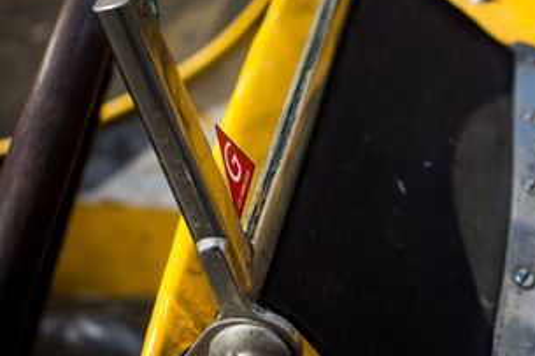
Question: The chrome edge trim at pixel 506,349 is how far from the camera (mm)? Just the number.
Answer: 621

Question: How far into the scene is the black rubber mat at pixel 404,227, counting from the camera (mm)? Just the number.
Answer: 632

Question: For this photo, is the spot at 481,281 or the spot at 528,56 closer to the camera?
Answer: spot at 481,281

